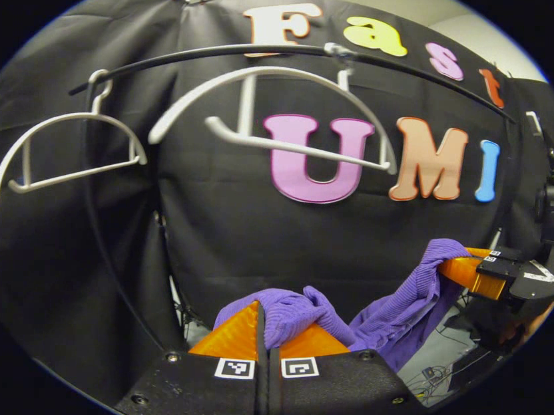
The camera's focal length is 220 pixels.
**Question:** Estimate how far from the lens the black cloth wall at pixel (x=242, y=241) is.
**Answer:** 0.628 m

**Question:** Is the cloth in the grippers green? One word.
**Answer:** No

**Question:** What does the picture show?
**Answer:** Two grippers with orange fingers hold a purple cloth in front of a black backdrop with white hangers and colorful letters.

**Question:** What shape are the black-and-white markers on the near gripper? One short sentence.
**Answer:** They are square.

